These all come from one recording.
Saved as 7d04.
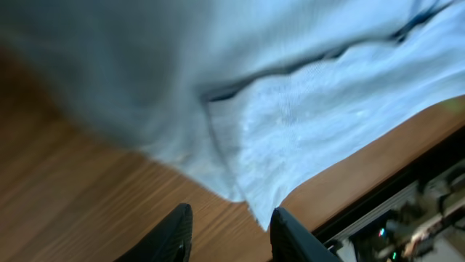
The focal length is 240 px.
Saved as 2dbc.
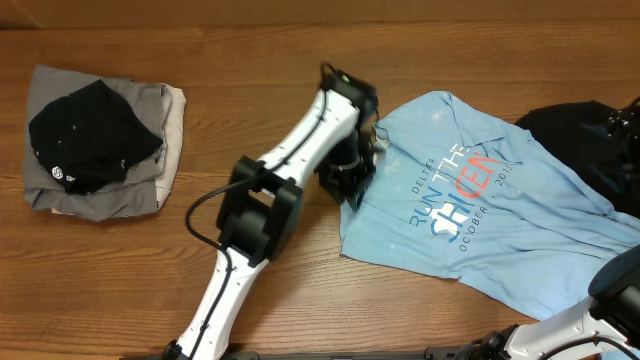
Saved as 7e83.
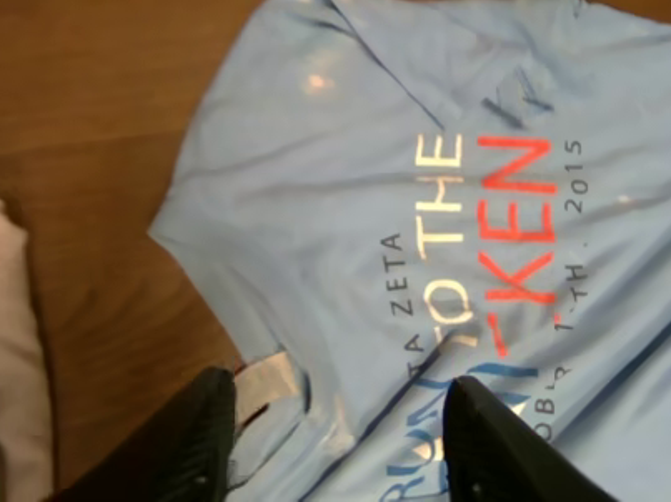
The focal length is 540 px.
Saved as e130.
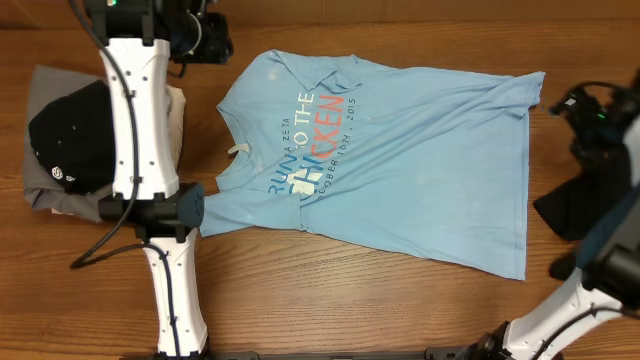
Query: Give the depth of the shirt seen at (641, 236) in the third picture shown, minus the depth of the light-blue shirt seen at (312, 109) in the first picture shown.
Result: 26.9 cm
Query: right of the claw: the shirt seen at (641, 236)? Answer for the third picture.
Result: Yep
